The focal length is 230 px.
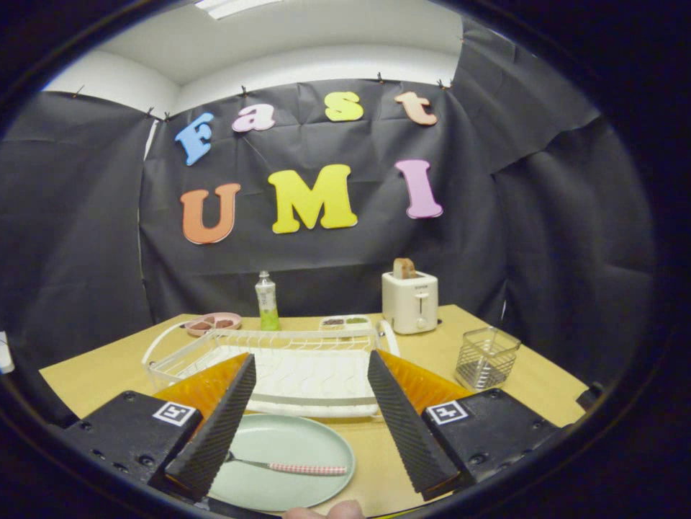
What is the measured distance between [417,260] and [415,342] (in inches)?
18.32

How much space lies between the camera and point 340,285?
872mm

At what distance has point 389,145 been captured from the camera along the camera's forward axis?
0.92 metres

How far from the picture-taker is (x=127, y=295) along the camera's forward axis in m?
0.65

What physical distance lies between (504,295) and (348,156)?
1.02m

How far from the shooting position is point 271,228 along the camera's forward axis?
0.87 metres

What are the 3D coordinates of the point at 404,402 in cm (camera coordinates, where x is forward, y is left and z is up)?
(8.3, -2.9, -7.3)

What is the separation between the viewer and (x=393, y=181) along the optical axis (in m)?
0.91

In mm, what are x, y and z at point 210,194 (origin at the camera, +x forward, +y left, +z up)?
(859, 582, 334)

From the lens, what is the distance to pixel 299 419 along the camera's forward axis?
0.21 metres

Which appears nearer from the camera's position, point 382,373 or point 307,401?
point 382,373

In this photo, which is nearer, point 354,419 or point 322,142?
point 354,419

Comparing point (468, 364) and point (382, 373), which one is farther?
point (468, 364)

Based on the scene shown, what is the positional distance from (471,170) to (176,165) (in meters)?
1.47

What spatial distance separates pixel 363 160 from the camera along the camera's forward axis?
914 mm

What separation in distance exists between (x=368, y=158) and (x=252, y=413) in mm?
1034

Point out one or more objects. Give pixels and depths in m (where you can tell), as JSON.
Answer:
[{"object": "pale green plate", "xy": [286, 478]}, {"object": "small bottle", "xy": [265, 300], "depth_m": 0.585}, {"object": "white toaster", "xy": [409, 300], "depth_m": 0.555}, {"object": "wooden table", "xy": [423, 346], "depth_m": 0.477}, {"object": "pink dish", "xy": [213, 323]}, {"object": "white divided tray", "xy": [345, 323], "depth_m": 0.700}]

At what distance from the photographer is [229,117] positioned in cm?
89.4
